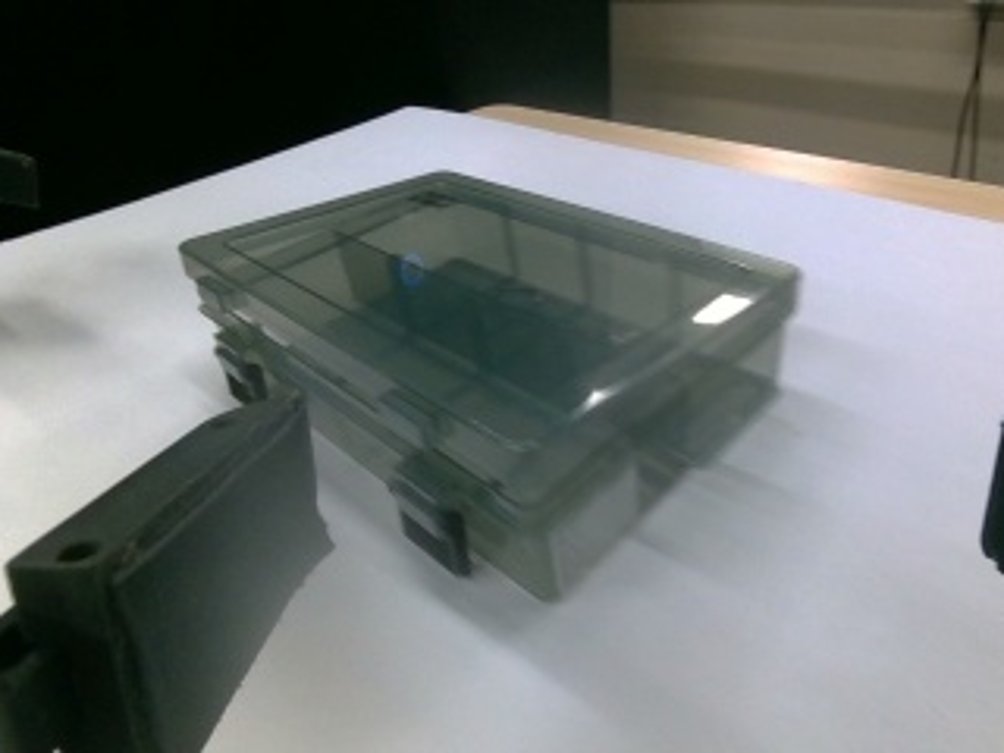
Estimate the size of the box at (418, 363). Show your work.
True size ≈ 20.7 cm
Edge pixels: (200, 305), (724, 446)
Size in the image = √((724 − 200)² + (446 − 305)²) = 543 px
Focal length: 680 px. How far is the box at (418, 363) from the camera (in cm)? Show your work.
Distance = focal length × true size ÷ size in the image = 680 × 20.7 ÷ 543 = 25.9 cm
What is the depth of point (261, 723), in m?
0.17
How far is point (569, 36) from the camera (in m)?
1.28
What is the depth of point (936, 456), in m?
0.22
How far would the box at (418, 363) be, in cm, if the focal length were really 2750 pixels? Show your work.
Distance = focal length × true size ÷ size in the image = 2750 × 20.7 ÷ 543 = 104.8 cm
